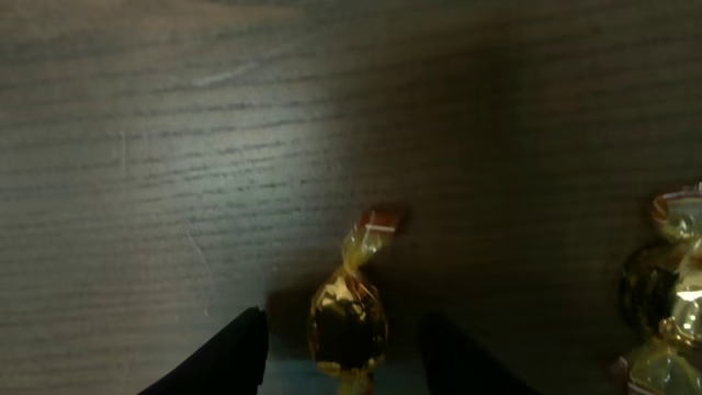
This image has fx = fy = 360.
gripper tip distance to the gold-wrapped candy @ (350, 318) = 0.011 meters.
